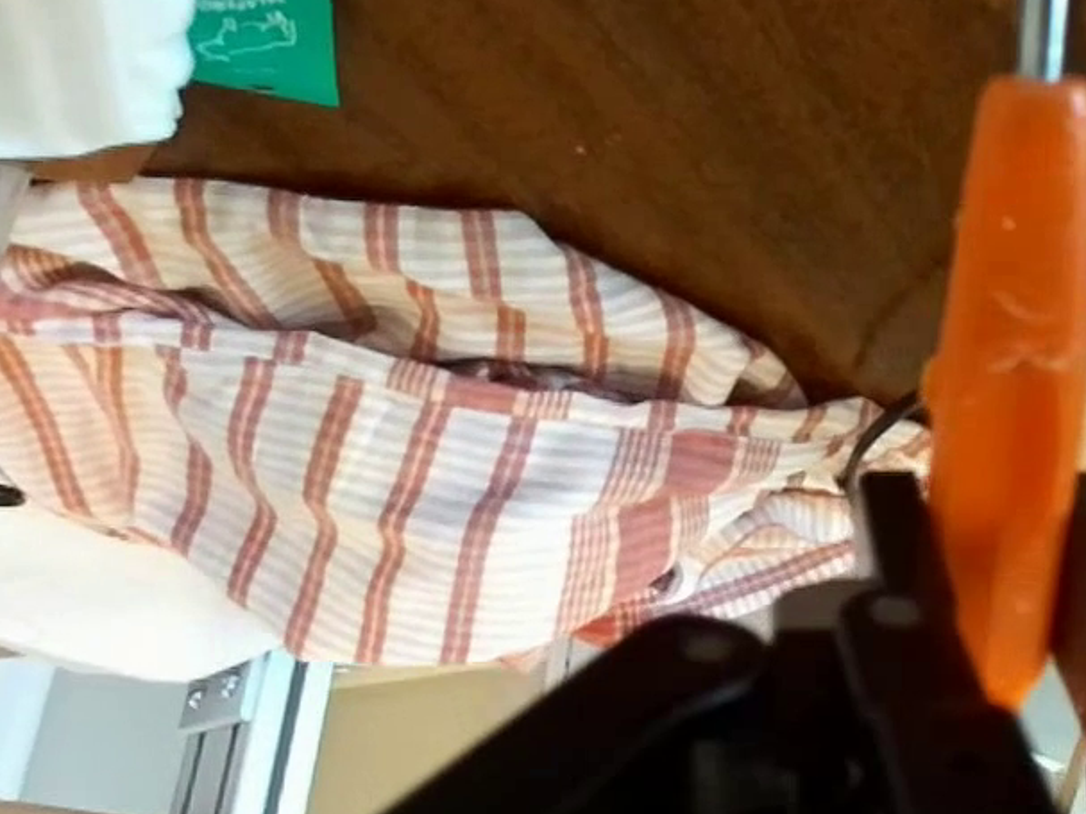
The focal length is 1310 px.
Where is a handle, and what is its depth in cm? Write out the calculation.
Pixel: (1004, 385)
Edges: (923, 377), (1084, 398)
Apparent span = sqrt((1084 - 923)^2 + (398 - 377)^2) = 162 px
True span: about 1.9 cm
Depth = focal length * true span / apparent span = 1310 * 1.9 / 162 = 15.4 cm
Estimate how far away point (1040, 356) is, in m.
0.149
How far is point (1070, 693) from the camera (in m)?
0.156
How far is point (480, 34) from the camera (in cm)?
31.0
